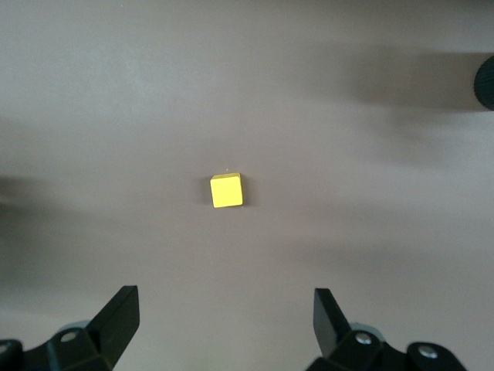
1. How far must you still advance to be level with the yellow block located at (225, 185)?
13.6 inches ahead.
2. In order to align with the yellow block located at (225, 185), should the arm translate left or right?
Easy: left.
